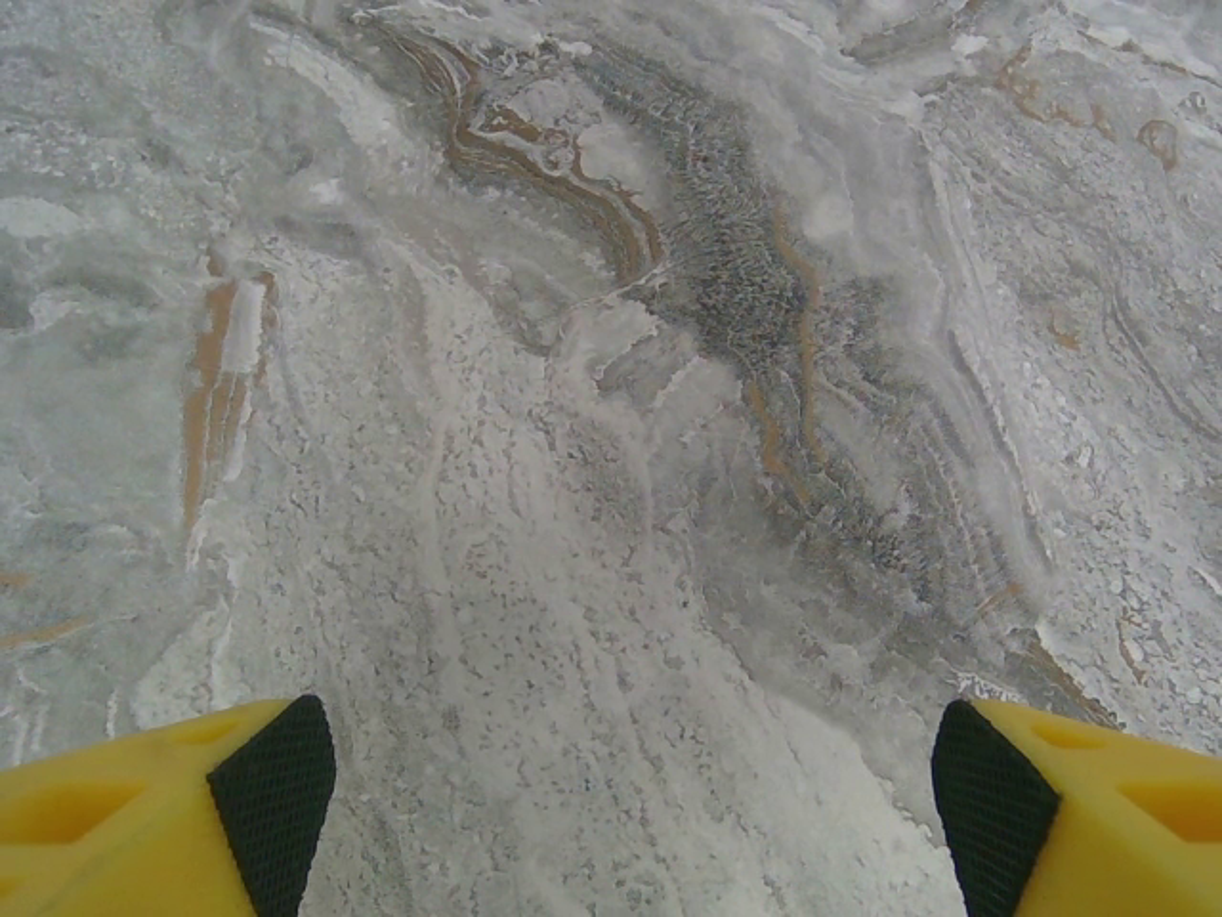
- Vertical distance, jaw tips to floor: 5.1 cm
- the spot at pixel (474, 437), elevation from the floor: 0.0 cm
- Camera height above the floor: 14.8 cm
